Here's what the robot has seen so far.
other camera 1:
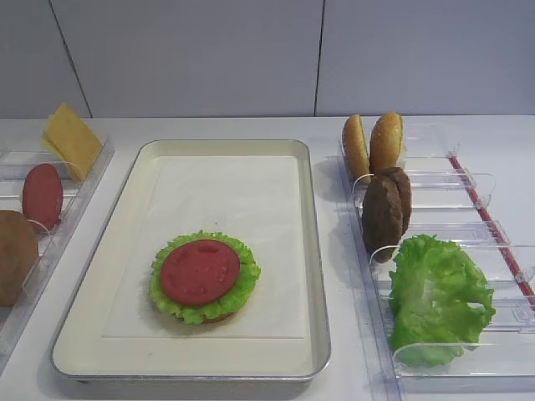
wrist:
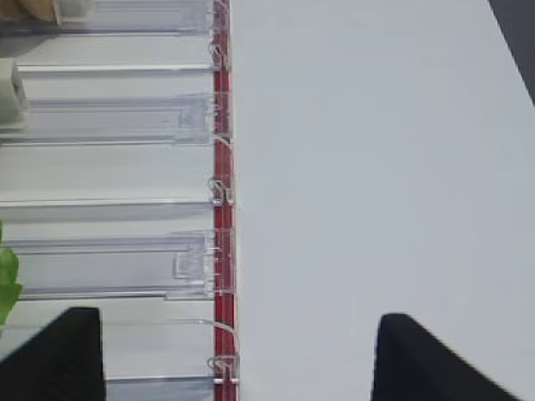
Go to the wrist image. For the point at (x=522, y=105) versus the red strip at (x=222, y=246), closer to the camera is the red strip at (x=222, y=246).
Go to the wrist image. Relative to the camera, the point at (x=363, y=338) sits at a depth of 0.315 m.
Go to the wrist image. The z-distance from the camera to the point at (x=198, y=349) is 0.307 m.
